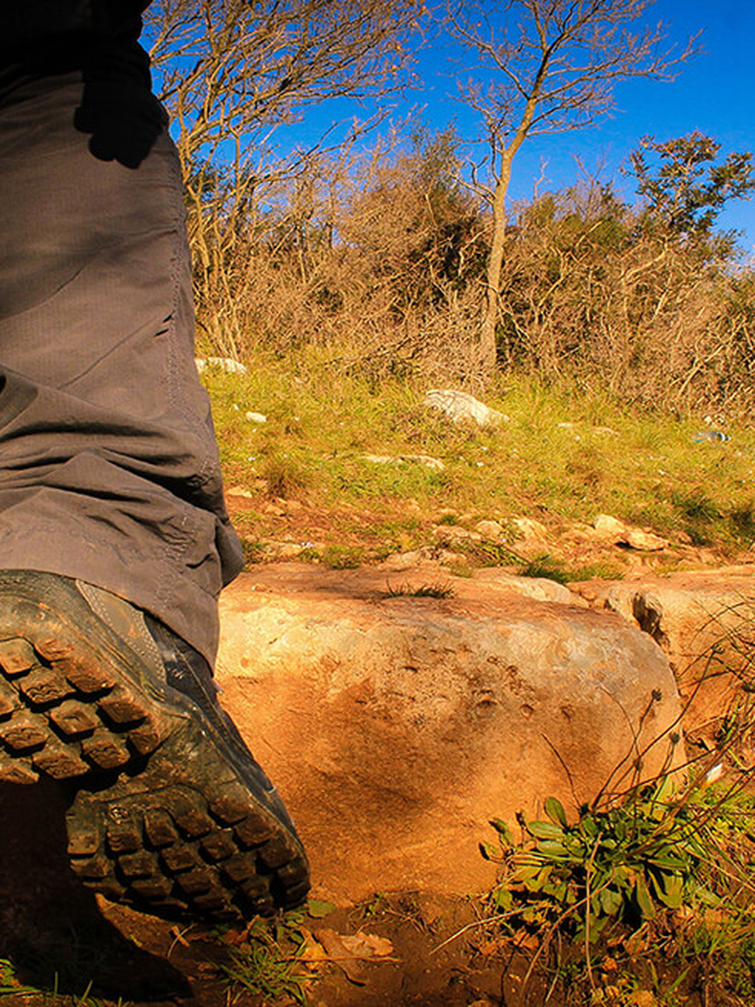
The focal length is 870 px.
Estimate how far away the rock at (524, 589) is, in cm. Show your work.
Endpoints: (475, 576), (584, 599)
Actual size: about 34.8 cm
Size in the image = sqrt((584 - 475)^2 + (599 - 576)^2) = 111 px
Depth = focal length * actual size / size in the image = 870 * 34.8 / 111 = 272.8 cm
